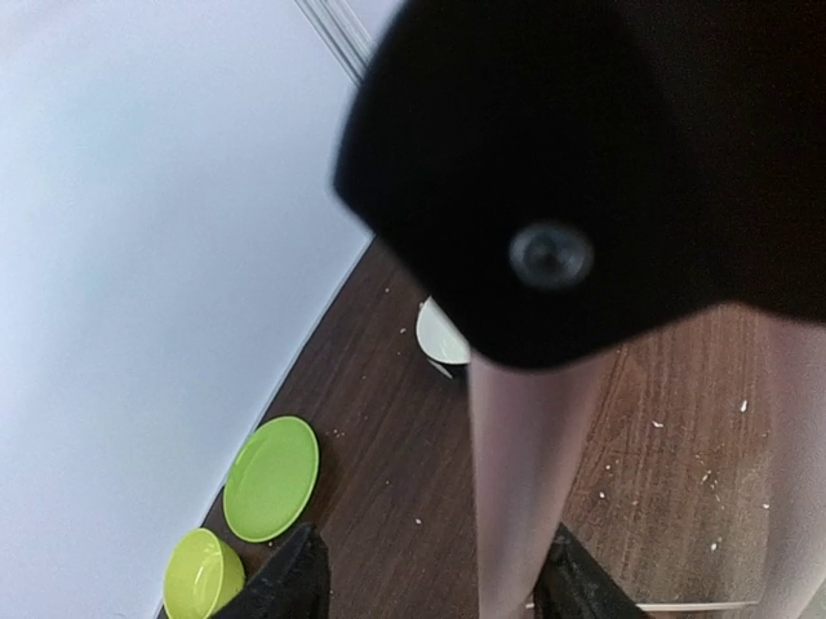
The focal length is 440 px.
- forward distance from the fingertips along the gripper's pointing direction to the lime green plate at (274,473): 28 centimeters
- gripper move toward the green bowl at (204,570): 25 centimeters to the left, 33 centimeters down and 18 centimeters forward
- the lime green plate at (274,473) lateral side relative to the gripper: Left
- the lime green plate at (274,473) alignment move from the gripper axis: 17 centimeters to the left and 25 centimeters down
